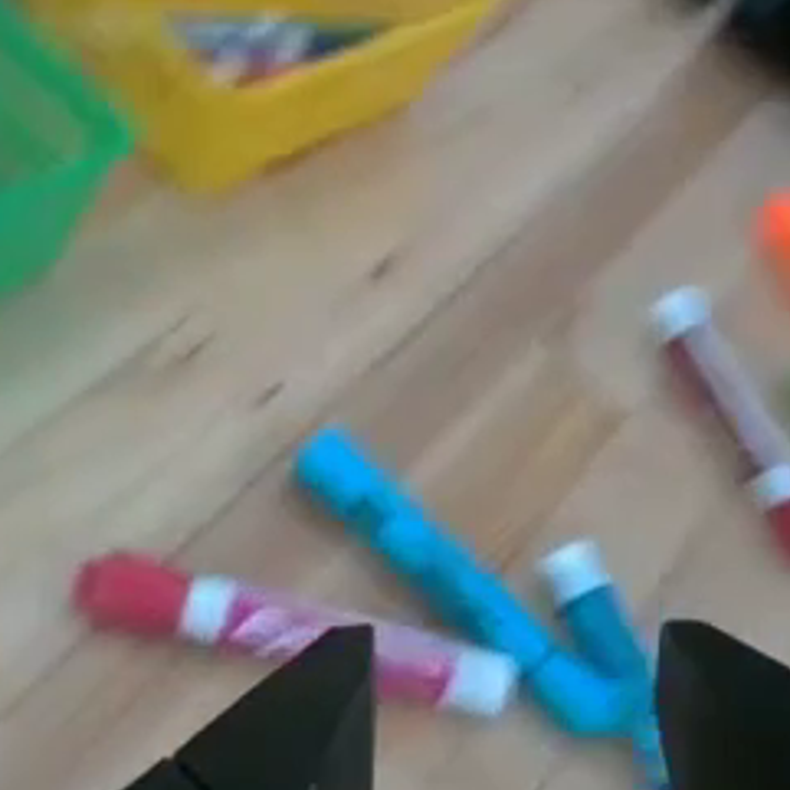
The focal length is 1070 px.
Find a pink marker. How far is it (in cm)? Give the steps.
Pixel: (136, 594)
Edge pixels: (75, 579), (511, 688)
Apparent size = sqrt((511 - 75)^2 + (688 - 579)^2) = 449 px
Physical size: about 12.2 cm
Depth = focal length * physical size / apparent size = 1070 * 12.2 / 449 = 29.1 cm
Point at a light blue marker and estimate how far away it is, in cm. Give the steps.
Pixel: (588, 699)
Edge pixels: (303, 446), (622, 729)
Apparent size = sqrt((622 - 303)^2 + (729 - 446)^2) = 426 px
Physical size: about 12.6 cm
Depth = focal length * physical size / apparent size = 1070 * 12.6 / 426 = 31.6 cm
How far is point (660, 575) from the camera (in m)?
0.364
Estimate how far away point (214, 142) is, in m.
0.340
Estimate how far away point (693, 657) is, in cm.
9.6
